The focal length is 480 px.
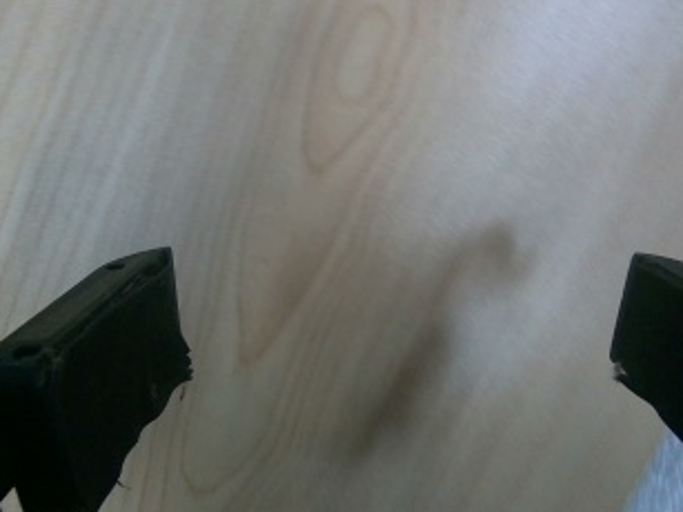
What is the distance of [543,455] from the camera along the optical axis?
13.7 centimetres

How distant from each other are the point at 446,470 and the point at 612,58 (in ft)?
0.396

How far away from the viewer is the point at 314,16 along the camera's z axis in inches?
4.84

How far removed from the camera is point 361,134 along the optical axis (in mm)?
127

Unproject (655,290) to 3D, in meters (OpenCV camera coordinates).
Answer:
(0.054, 0.006, 0.081)

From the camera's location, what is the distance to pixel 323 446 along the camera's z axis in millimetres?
138

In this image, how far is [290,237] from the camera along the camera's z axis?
13.0 cm

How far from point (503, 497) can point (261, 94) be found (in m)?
0.132

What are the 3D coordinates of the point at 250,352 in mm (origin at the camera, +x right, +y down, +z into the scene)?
(-25, 27, 135)

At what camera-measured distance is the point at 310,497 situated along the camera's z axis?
0.140 m

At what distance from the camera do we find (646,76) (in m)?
0.123

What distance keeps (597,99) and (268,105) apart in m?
0.086

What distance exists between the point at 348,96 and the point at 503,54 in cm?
4.1

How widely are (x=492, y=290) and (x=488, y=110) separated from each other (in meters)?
0.048

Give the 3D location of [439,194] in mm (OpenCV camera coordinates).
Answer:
(26, -16, 128)

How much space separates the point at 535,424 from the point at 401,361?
4.3 cm

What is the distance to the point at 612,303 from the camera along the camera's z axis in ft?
0.429

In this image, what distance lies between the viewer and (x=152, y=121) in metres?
0.128
